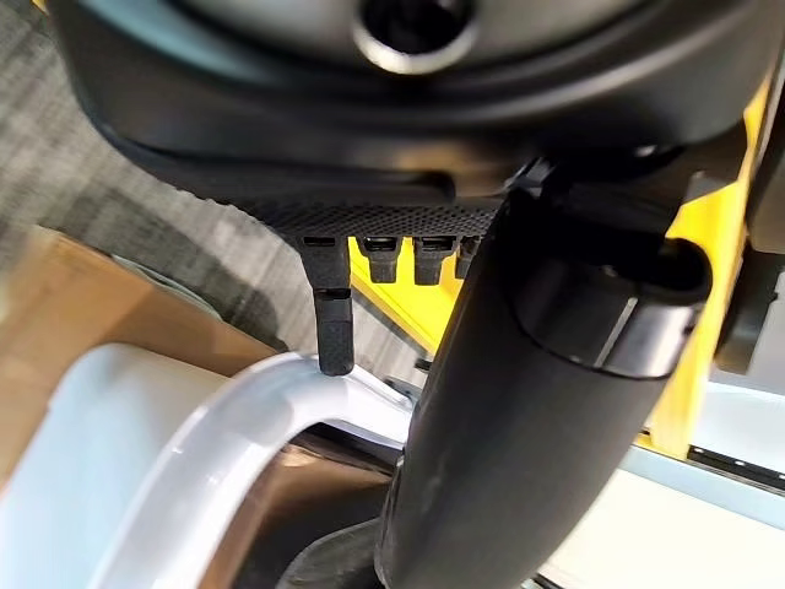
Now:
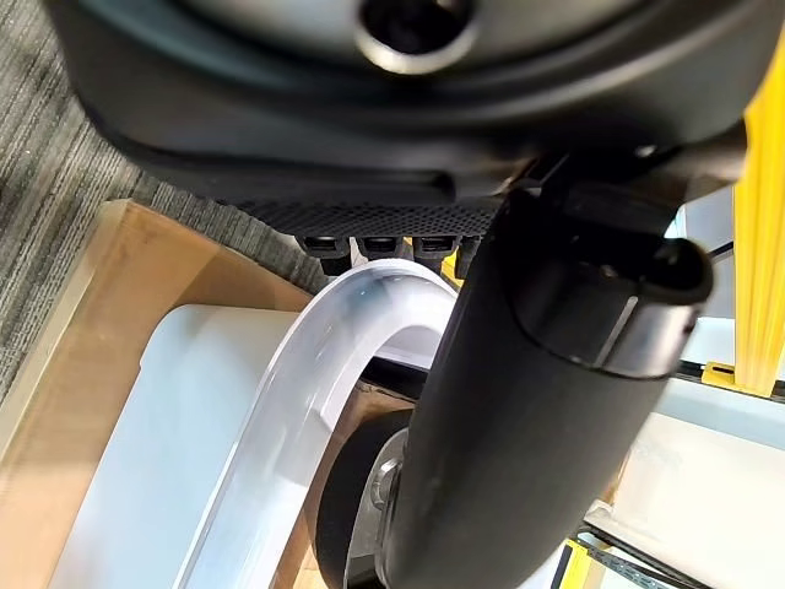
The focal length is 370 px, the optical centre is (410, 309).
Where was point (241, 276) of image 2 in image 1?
[175, 315]
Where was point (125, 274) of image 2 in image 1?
[45, 309]
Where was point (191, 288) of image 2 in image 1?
[118, 327]
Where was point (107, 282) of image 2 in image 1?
[23, 317]
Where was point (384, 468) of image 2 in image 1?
hidden
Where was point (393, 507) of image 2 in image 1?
on the gripper
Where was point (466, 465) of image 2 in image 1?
on the gripper
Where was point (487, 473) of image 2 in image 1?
on the gripper
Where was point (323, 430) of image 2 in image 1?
[217, 515]
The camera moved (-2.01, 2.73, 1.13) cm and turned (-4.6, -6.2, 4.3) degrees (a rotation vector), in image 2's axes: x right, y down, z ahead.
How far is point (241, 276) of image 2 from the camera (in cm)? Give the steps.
Match in image 1: (175, 315)
Lens distortion: small
Without the rotation = (175, 315) rotated by (4.6, 6.2, -4.3) degrees = (228, 301)
Disparity in y = 301 − 276 = 25 px
Pixels from centre = 301 − 309 = -8 px
Depth = (focal length × move down − pixels from centre × move ahead) / disparity = (370 × 2.73 − (-8) × 1.13) / 25 = (1010.1 − (-9.04)) / 25 = 1019.14 / 25 = 40.8 cm
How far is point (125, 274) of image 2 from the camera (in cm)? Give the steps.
Match in image 1: (45, 309)
Lens distortion: small
Without the rotation = (45, 309) rotated by (4.6, 6.2, -4.3) degrees = (116, 304)
Disparity in y = 304 − 274 = 30 px
Pixels from centre = 304 − 309 = -5 px
Depth = (focal length × move down − pixels from centre × move ahead) / disparity = (370 × 2.73 − (-5) × 1.13) / 30 = (1010.1 − (-5.65)) / 30 = 1015.75 / 30 = 33.9 cm
